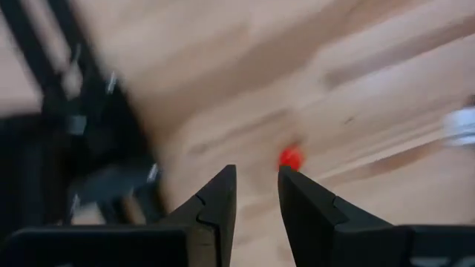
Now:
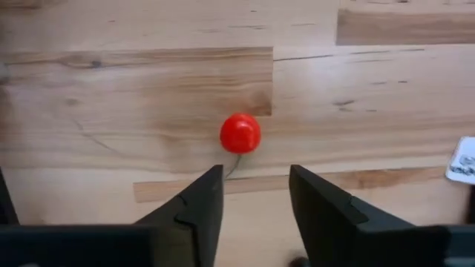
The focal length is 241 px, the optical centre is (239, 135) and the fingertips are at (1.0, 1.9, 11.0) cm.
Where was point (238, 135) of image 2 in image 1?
[289, 160]
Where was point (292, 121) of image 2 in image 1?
[321, 142]
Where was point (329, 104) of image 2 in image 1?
[339, 124]
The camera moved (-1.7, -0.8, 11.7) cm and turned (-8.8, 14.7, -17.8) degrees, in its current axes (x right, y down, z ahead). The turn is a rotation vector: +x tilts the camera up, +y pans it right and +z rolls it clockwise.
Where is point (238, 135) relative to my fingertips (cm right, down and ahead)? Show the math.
Match in image 1: (289, 160)
Lens distortion: small
Without the rotation = (289, 160) rotated by (8.8, -14.7, 17.8) degrees = (223, 127)
Shift in x = 223 - 238 = -15 px
Pixels from centre = 223 - 239 = -16 px
Depth = (focal length × move right - pixels from centre × move ahead) / shift = (241 × (-1.7) - (-16) × 11.7) / (-15) = (-409.7 - (-187.2)) / (-15) = -222.5 / (-15) = 14.8 cm
Right of the camera = (x - centre x) × depth / focal length = (238 - 239) × 14.8 / 241 = -0.1 cm
Down from the camera = (y - centre y) × depth / focal length = (135 - 135) × 14.8 / 241 = 0.0 cm
From the fingertips = (right, down, depth) - fingertips = (-0.1, 0.0, 14.8) - (1.0, 1.9, 11.0) = (-1.1, -1.9, 3.8) cm
Between the fingers? no
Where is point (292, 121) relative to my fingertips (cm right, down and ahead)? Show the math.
Match in image 1: (321, 142)
Lens distortion: small
Without the rotation = (321, 142) rotated by (8.8, -14.7, 17.8) degrees = (257, 120)
Shift in x = 257 - 292 = -35 px
Pixels from centre = 257 - 239 = 18 px
Depth = (focal length × move right - pixels from centre × move ahead) / shift = (241 × (-1.7) - 18 × 11.7) / (-35) = (-409.7 - 210.6) / (-35) = -620.3 / (-35) = 17.7 cm
Right of the camera = (x - centre x) × depth / focal length = (292 - 239) × 17.7 / 241 = 3.9 cm
Down from the camera = (y - centre y) × depth / focal length = (121 - 135) × 17.7 / 241 = -1.0 cm
From the fingertips = (right, down, depth) - fingertips = (3.9, -1.0, 17.7) - (1.0, 1.9, 11.0) = (2.9, -2.9, 6.7) cm
Between the fingers? no
